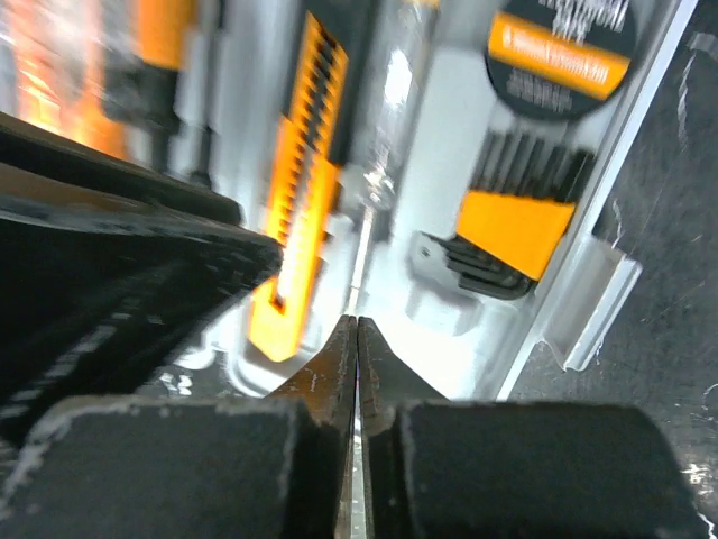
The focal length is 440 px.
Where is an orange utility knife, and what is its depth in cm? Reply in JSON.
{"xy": [334, 30], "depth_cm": 14.5}
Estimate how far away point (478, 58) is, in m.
0.139
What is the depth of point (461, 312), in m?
0.169
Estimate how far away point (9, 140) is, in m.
0.094
